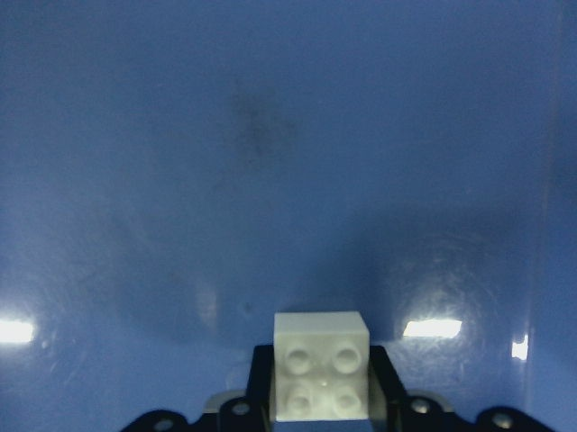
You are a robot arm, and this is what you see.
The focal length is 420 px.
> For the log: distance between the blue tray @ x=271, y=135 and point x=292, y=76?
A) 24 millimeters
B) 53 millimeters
A
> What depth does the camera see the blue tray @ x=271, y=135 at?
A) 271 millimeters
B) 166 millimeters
B
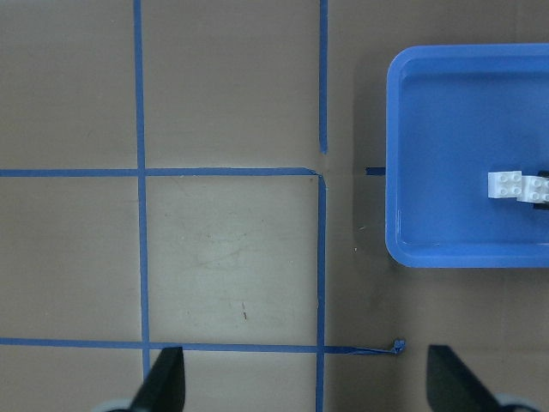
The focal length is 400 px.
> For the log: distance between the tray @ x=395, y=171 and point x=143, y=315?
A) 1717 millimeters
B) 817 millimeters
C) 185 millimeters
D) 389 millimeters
D
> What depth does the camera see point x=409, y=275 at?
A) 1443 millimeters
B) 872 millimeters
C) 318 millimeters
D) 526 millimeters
D
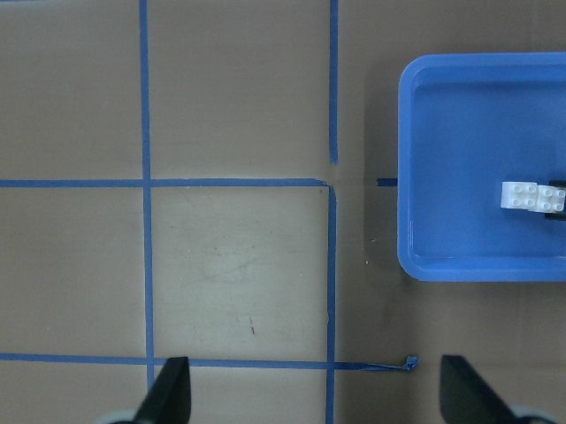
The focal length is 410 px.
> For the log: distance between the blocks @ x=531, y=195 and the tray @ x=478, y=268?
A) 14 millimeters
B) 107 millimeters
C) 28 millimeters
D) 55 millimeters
B
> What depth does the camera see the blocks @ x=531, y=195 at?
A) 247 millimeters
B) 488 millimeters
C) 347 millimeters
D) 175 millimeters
B
